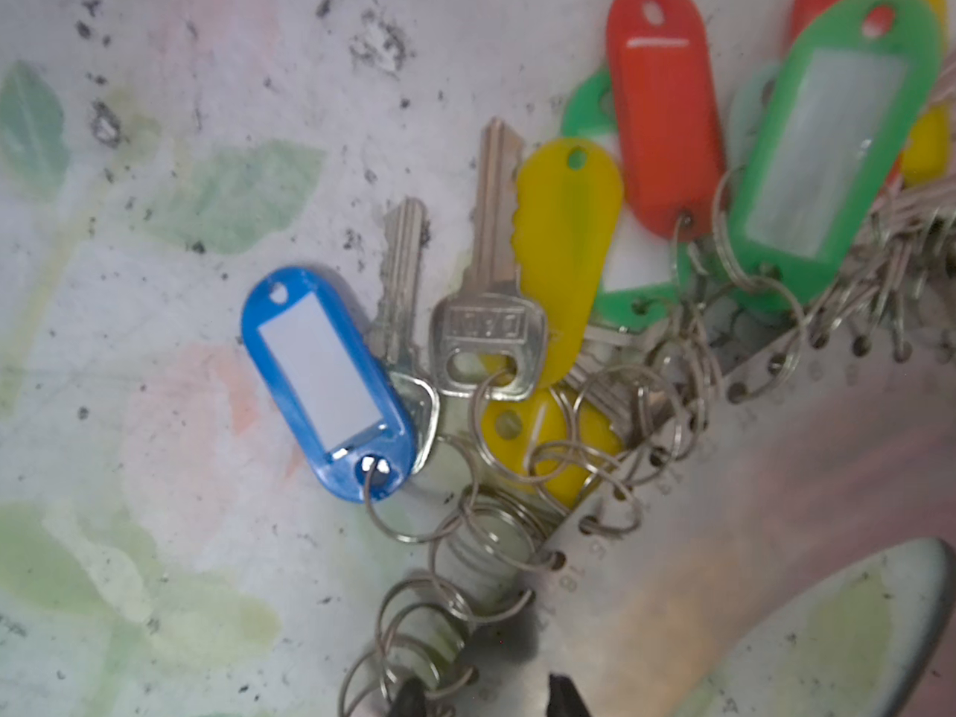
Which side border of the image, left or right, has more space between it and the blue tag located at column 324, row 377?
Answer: right
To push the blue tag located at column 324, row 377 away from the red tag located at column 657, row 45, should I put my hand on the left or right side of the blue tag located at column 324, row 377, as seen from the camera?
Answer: right
